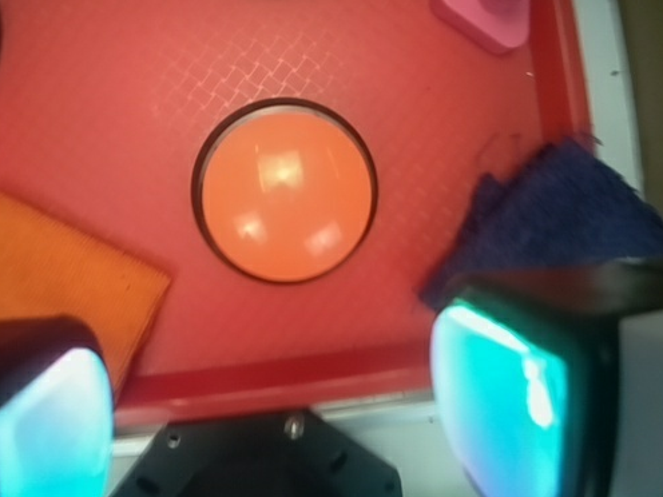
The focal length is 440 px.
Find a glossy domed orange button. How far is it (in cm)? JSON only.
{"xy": [285, 173], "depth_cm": 18.4}
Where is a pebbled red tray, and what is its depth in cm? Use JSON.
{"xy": [133, 48], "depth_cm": 21.5}
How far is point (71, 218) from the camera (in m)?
0.22
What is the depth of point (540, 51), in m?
0.21
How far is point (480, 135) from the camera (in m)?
0.22
